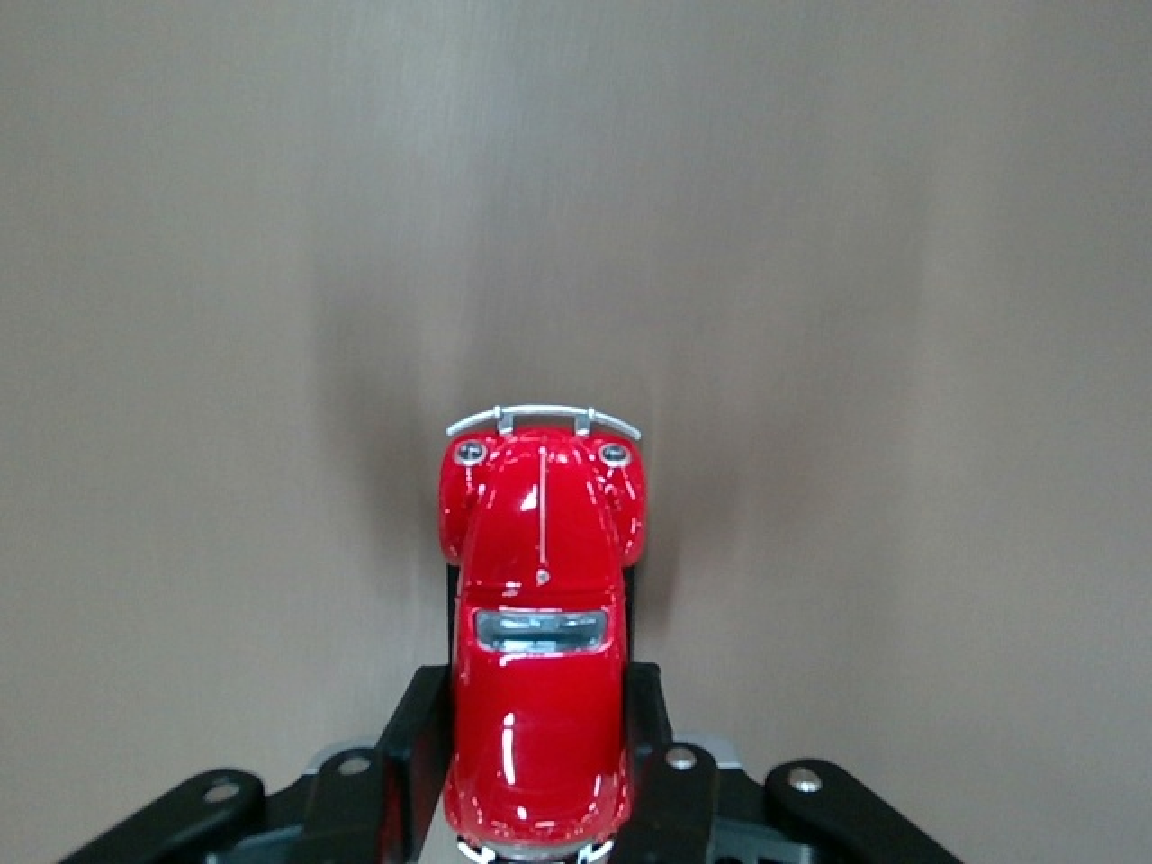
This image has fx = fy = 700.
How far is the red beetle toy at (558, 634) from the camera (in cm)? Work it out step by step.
Real span ≈ 3.4 cm
Endpoints: (454, 634), (629, 634)
Apparent span = 629 - 454 = 175 px
Depth = focal length * real span / apparent span = 700 * 3.4 / 175 = 13.6 cm
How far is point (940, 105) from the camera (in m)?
0.155
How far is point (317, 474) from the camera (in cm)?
16.3
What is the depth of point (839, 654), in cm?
17.7
